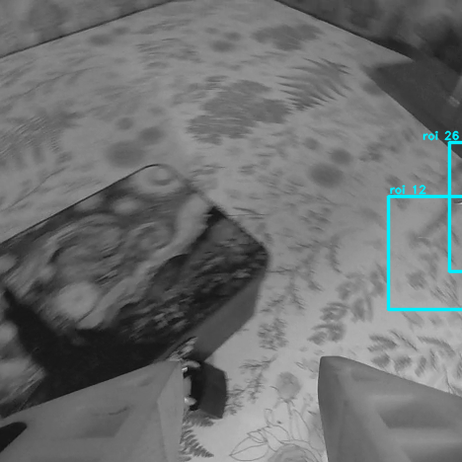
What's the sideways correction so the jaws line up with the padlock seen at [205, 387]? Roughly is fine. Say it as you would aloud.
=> One inch left
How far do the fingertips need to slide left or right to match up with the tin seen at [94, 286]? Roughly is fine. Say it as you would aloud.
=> Four inches left
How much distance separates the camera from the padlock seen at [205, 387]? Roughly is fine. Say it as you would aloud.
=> Ten inches
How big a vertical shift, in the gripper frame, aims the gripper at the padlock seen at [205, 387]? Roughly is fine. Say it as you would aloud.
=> Five inches down
